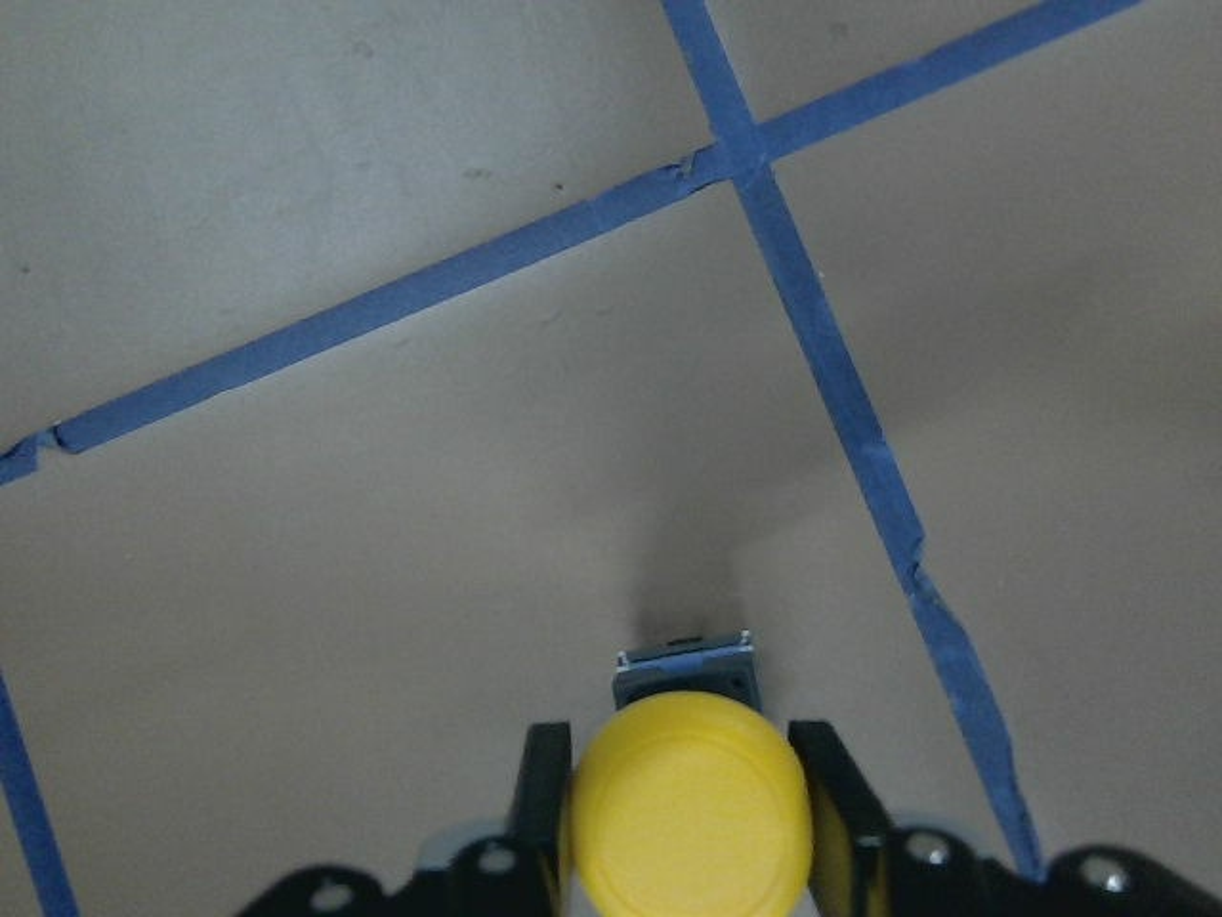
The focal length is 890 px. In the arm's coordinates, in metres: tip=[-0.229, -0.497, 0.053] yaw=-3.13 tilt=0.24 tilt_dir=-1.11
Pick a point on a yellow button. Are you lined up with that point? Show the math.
Yellow button: at (690, 810)
Going straight down, the gripper lands at: (680, 778)
Offset right in the image ≈ 0.003 m
Offset up in the image ≈ -0.001 m
Image right, in the arm's axes = (cos(yaw), sin(yaw)) = (cos(-3.13), sin(-3.13)) = (-1.000, -0.012)
Image up, in the arm's axes = (-sin(yaw), cos(yaw)) = (0.012, -1.000)
Move = offset right · image right + offset up · image up = 0.003 · (-1.000, -0.012) + (-0.001) · (0.012, -1.000) = (-0.003, 0.001) m
Goal = tip + move = (-0.229, -0.497) + (-0.003, 0.001) = (-0.232, -0.496) m
Distance to move = √((-0.003)² + 0.001²) = 0.003 m
Lined up (within 0.02 m)? 0.003 < 0.02, so yes
